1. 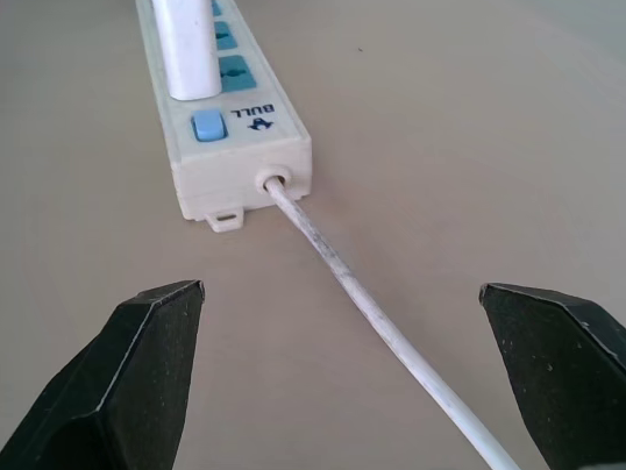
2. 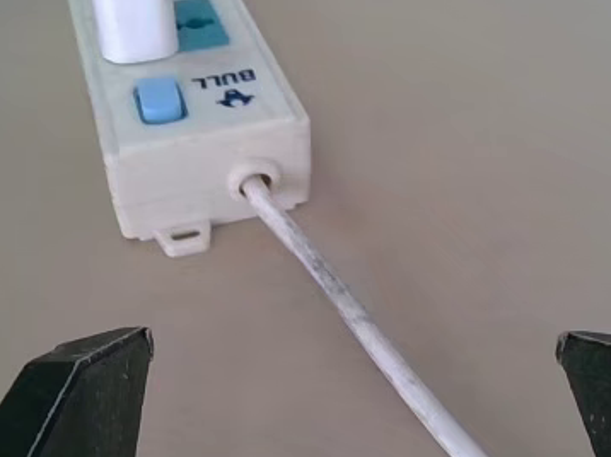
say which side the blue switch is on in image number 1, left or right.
left
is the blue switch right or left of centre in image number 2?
left
